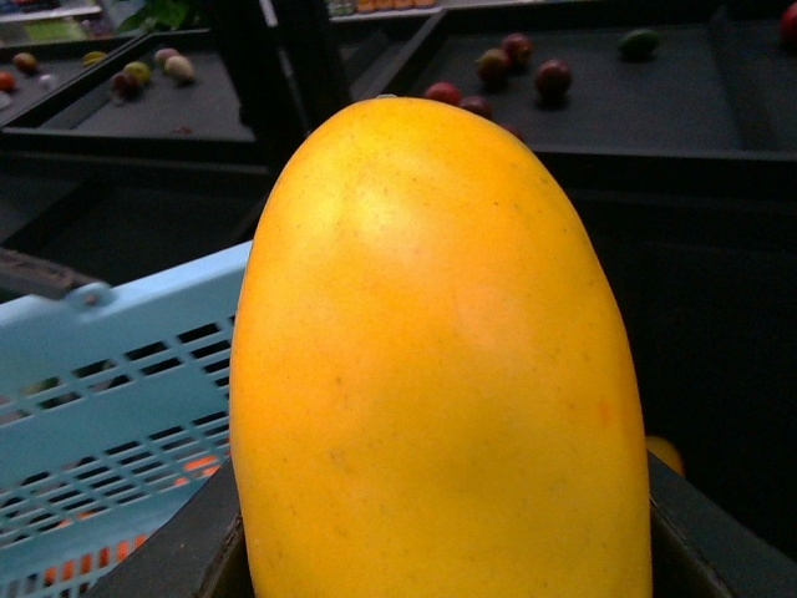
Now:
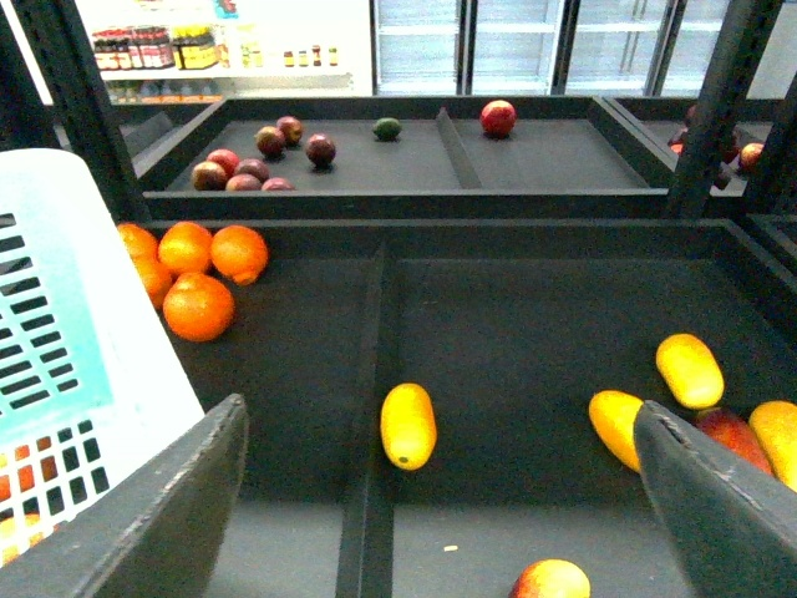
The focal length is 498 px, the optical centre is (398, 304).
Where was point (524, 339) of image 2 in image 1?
out of view
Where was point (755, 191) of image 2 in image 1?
out of view
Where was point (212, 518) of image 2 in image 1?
on the gripper
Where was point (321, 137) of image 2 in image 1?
[555, 63]
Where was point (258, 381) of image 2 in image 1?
hidden
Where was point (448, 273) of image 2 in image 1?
[712, 268]
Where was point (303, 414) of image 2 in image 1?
hidden
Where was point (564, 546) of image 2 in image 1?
out of view
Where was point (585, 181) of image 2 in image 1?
out of view
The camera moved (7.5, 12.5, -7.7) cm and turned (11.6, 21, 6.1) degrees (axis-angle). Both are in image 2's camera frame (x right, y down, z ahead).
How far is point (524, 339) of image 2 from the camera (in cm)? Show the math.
In image 1: out of view, so can't triangulate
Estimated depth ≈ 73.2 cm
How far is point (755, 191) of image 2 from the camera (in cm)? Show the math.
In image 1: out of view, so can't triangulate
Estimated depth ≈ 86.5 cm
